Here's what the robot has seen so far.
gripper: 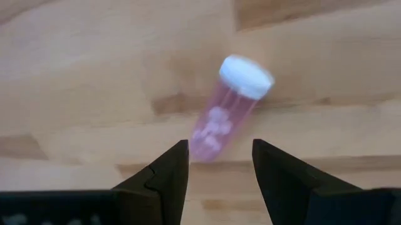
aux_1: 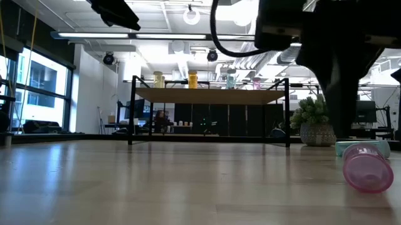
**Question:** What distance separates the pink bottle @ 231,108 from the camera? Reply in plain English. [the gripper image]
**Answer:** The pink bottle @ 231,108 lies at roughly 12.0 cm from the camera.

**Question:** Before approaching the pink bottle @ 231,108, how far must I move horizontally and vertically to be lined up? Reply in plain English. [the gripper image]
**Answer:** The alignment correction needed for the pink bottle @ 231,108 in the tool frame is 0.5 cm right and 1.6 cm up.

